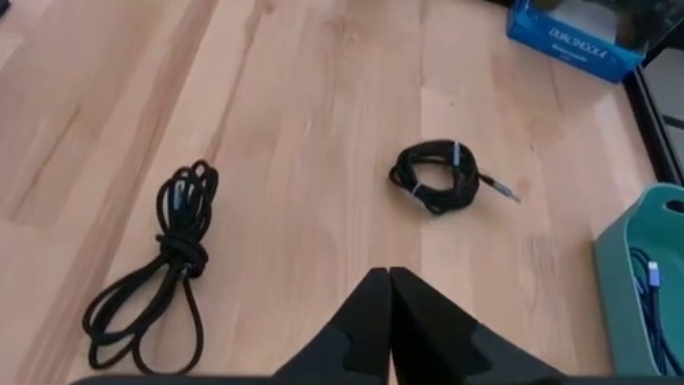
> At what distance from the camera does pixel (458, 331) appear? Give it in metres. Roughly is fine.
It's about 0.07 m away.
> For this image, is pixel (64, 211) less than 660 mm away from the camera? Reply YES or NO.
YES
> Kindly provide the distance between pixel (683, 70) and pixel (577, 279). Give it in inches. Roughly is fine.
Straight line: 101 in.
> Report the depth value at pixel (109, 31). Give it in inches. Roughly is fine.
Roughly 16 in.
